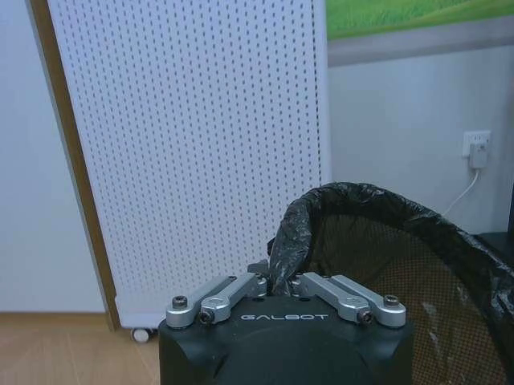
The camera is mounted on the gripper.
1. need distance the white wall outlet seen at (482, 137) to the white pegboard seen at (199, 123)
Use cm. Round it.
I'd say 96 centimeters.
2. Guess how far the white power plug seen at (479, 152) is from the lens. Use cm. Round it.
It's roughly 104 centimeters from the lens.
